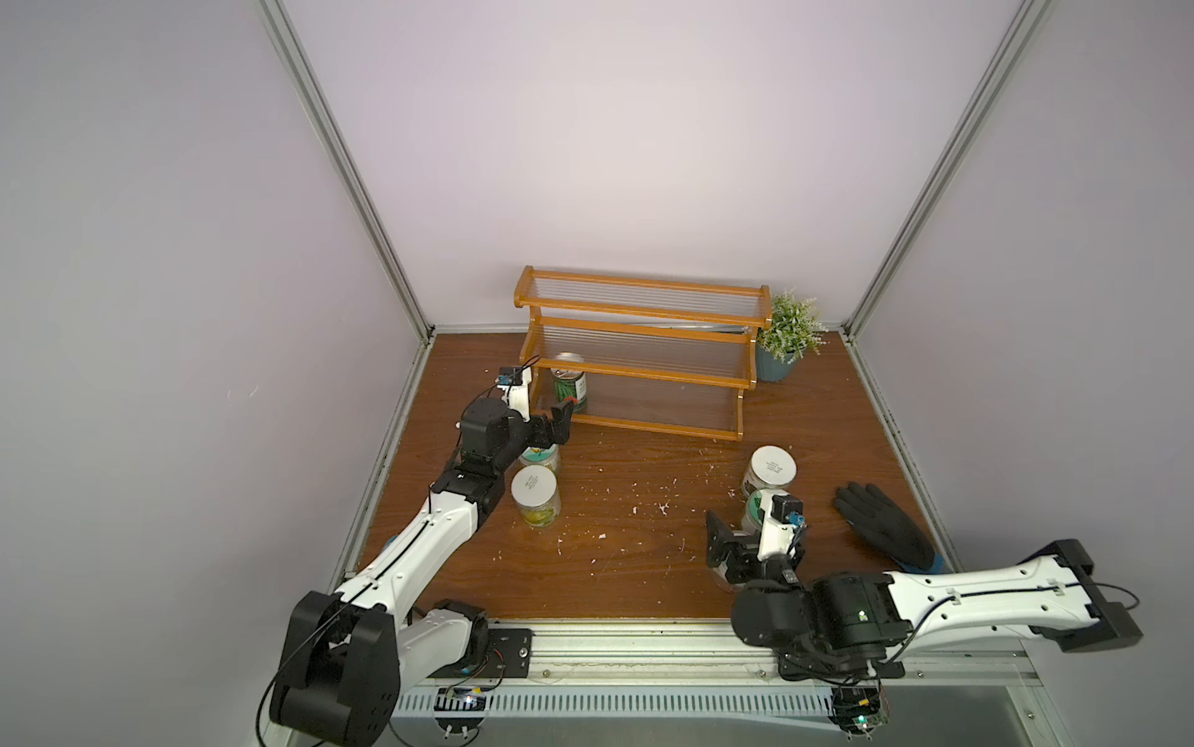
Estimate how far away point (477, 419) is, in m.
0.62
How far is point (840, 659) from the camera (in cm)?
48.5
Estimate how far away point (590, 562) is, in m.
0.85
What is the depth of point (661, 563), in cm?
84.6
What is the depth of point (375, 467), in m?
1.04
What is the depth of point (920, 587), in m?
0.48
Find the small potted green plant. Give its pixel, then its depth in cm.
(796, 332), 98.1 cm
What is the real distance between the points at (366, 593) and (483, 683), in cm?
41.1
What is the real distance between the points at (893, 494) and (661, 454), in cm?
47.7
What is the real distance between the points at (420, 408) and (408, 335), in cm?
24.2
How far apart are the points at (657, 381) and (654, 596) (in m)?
0.40
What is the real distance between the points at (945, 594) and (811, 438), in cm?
55.5
